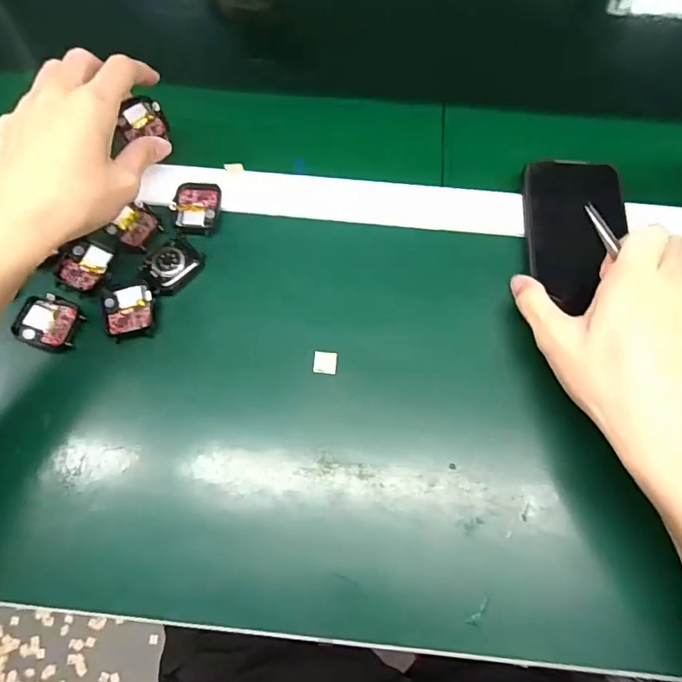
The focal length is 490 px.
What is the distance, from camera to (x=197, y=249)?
38.6cm

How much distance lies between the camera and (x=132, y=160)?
0.360 metres

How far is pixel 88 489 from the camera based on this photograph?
1.078ft

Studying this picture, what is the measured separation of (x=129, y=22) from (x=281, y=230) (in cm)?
90.4

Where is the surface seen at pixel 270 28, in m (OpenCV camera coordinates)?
(-0.173, -0.771, 1.215)

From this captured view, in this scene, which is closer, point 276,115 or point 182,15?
point 276,115

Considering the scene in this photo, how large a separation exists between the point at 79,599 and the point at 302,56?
1.337m

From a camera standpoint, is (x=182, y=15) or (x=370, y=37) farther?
(x=370, y=37)

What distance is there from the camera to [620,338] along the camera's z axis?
29.7 centimetres

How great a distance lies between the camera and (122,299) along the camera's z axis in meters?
0.369

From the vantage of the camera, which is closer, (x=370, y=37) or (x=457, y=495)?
(x=457, y=495)

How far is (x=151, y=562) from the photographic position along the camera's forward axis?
12.62 inches

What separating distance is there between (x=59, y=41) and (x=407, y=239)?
879 millimetres

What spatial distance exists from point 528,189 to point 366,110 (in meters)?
0.176

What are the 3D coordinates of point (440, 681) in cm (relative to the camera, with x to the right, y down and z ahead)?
(9.9, 33.8, 48.9)

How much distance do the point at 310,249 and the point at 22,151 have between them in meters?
0.203

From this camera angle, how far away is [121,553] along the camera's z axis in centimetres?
31.7

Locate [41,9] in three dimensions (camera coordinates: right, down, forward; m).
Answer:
(-0.513, -0.570, 0.846)

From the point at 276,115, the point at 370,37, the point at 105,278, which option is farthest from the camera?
the point at 370,37

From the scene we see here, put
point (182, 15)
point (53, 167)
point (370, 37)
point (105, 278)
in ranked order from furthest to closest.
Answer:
point (370, 37) → point (182, 15) → point (105, 278) → point (53, 167)

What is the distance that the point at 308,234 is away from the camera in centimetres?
40.1

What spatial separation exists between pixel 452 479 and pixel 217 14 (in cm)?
121.9

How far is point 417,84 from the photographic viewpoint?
1310 millimetres
